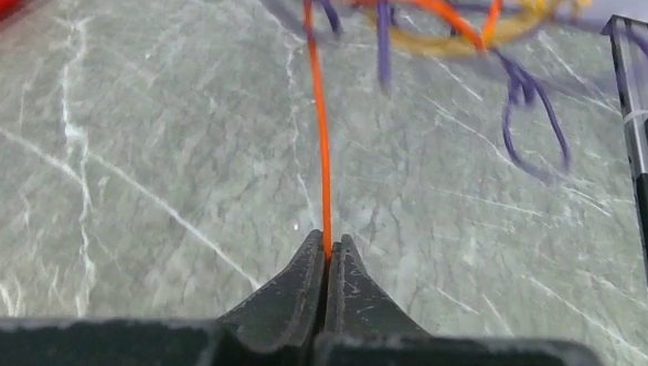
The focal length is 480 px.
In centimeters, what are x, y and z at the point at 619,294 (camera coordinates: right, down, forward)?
(20.6, 7.8, 31.7)

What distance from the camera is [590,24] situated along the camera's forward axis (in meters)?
0.564

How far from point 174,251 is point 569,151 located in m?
0.333

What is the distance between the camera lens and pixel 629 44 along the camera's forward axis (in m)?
0.530

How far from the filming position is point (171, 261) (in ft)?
0.994

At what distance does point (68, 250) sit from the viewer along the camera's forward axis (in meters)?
0.302

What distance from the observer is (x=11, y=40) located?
421 millimetres

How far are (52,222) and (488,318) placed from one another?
28.6 cm

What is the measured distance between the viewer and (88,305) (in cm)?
28.1

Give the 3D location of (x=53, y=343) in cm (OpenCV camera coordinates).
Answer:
(-1.9, 1.1, 3.4)

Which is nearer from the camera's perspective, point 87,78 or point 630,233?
point 630,233

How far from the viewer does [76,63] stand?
1.349 ft

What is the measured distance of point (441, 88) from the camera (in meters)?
0.442

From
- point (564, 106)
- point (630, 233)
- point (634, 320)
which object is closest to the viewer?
point (634, 320)

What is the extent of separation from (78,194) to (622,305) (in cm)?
37.7

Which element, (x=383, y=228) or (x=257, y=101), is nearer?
(x=383, y=228)

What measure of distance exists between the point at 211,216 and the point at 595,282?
0.271 meters

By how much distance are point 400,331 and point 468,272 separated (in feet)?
0.854

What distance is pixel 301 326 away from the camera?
3.06 inches

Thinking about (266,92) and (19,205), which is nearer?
(19,205)

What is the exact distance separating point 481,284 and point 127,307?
8.73 inches

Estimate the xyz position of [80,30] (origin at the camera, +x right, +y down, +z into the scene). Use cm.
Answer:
(-21.8, -13.7, 44.0)

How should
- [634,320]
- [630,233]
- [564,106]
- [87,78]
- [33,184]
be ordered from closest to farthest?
[634,320], [33,184], [630,233], [87,78], [564,106]
